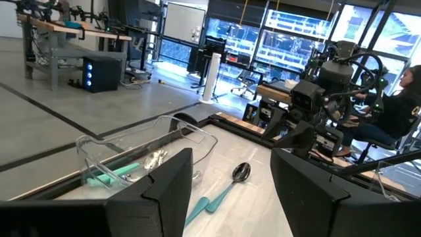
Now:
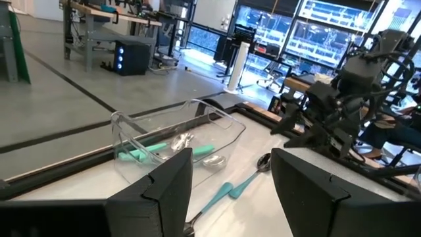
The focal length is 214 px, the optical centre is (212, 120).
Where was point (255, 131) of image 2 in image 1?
[229, 142]
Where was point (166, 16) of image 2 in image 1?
[135, 31]
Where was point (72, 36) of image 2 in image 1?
[34, 54]
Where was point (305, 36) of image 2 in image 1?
[273, 44]
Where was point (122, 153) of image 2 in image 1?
[90, 179]
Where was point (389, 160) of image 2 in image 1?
[357, 156]
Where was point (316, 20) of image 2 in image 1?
[282, 29]
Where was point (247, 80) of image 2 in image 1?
[222, 89]
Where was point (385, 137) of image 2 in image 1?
[351, 135]
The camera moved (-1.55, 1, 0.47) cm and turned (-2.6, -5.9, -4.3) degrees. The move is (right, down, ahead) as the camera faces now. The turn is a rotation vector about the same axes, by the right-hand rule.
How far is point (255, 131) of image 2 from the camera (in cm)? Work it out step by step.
Same point in image 1: (229, 142)
Lens distortion: small
Corrected for the turn = (229, 142) rotated by (2.6, 5.9, 4.3) degrees = (250, 135)
Parallax in x = 250 - 255 = -5 px, too small to triangulate
Depth by eye: about 74.9 cm
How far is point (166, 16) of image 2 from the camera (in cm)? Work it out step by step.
Same point in image 1: (135, 31)
Lens distortion: small
Corrected for the turn = (135, 31) rotated by (2.6, 5.9, 4.3) degrees = (165, 18)
Parallax in y = 18 - 16 = 2 px, too small to triangulate
Depth by eye: about 367.1 cm
